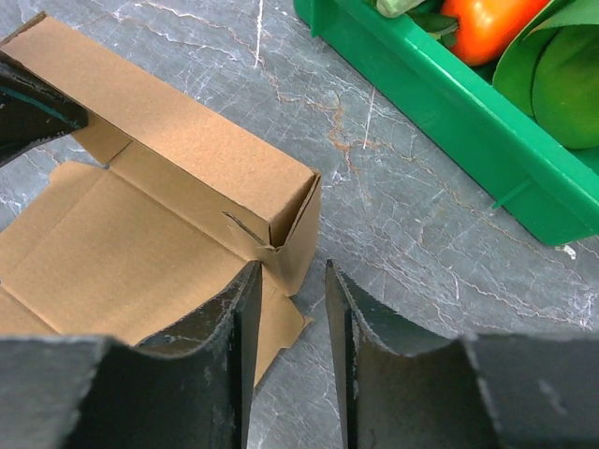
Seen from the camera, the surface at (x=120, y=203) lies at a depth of 0.202 m.
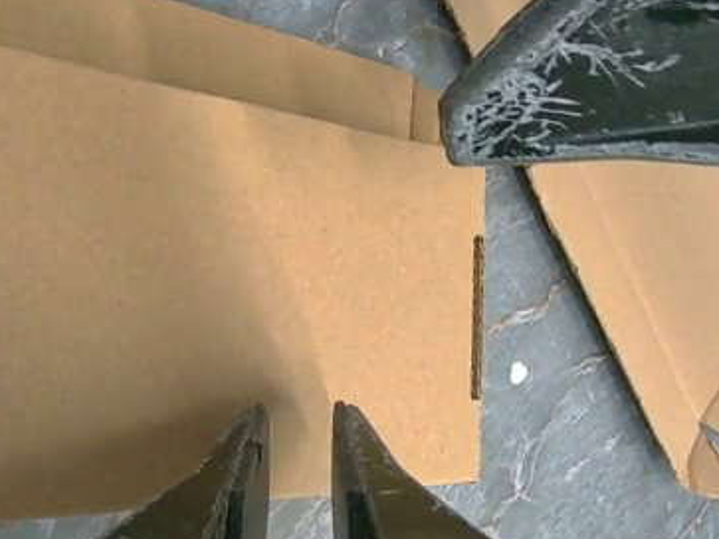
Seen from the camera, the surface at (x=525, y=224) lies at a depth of 0.244 m.
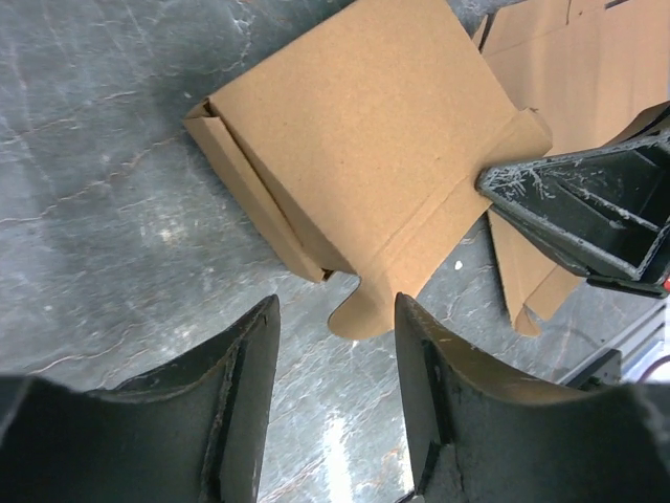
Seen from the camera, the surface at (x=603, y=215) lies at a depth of 0.189 m.
